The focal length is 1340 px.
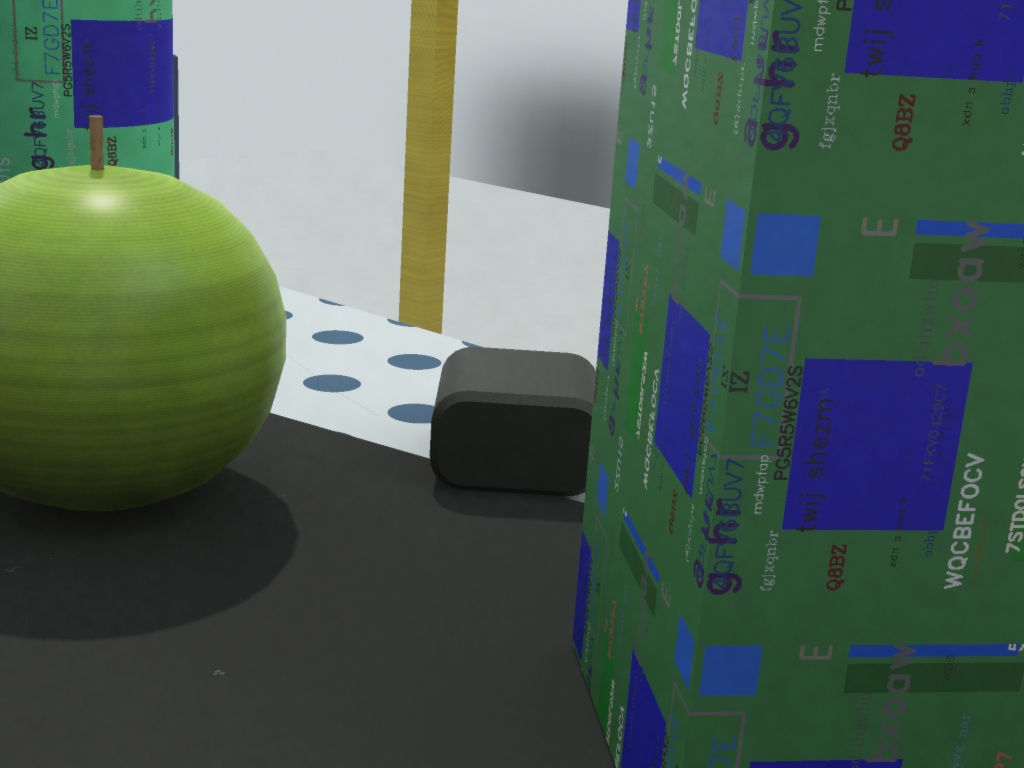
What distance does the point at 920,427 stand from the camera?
0.149 m

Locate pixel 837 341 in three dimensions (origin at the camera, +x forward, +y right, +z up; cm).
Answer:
(14.5, 3.5, 0.5)

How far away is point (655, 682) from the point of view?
173 millimetres

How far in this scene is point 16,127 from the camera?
0.353 meters

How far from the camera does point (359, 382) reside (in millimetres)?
363

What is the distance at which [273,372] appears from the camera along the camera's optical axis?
0.869 ft

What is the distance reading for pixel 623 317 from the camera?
0.196m

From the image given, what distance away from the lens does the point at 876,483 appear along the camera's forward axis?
0.151m

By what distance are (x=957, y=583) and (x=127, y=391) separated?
0.147 metres

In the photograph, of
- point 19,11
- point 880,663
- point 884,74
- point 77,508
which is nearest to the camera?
point 884,74

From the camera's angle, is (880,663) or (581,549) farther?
(581,549)

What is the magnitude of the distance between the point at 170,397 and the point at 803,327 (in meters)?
0.136

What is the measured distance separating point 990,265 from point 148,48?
28.0 centimetres

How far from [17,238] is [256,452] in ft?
0.281

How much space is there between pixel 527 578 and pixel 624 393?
0.071 metres

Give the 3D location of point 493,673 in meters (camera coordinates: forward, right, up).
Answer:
(0.219, -0.003, -0.047)

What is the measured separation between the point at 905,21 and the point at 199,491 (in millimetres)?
191

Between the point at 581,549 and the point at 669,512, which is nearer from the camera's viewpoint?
the point at 669,512

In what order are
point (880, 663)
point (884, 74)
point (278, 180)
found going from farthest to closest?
point (278, 180) > point (880, 663) > point (884, 74)

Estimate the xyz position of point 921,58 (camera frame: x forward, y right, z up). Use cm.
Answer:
(13.6, 4.2, 3.3)

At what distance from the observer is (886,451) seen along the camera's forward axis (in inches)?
5.89

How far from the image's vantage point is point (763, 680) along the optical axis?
157mm

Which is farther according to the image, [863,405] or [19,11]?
[19,11]
